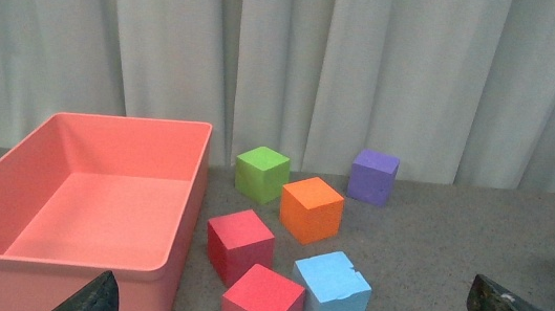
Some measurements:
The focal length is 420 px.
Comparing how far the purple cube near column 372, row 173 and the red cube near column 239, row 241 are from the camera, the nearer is the red cube.
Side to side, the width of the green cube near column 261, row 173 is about 3 inches.
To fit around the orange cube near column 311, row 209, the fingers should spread 3 inches.
